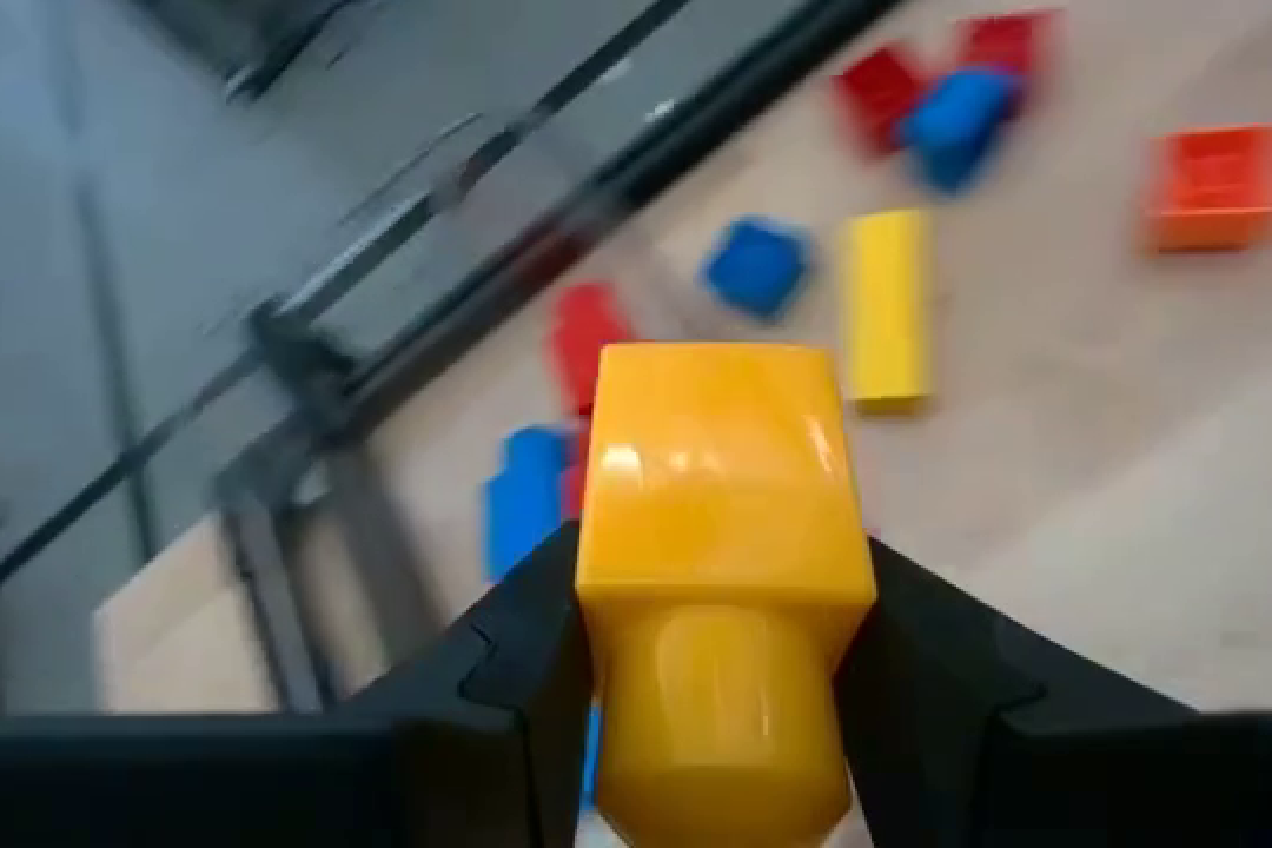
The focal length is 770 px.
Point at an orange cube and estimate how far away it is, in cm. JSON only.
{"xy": [1216, 210], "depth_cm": 23.2}
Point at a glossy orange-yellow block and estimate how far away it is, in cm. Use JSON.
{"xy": [724, 575], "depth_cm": 8.0}
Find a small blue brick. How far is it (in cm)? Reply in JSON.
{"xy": [754, 267], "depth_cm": 29.5}
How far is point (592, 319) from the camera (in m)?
0.30
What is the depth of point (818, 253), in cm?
30.9
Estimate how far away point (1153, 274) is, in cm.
25.4
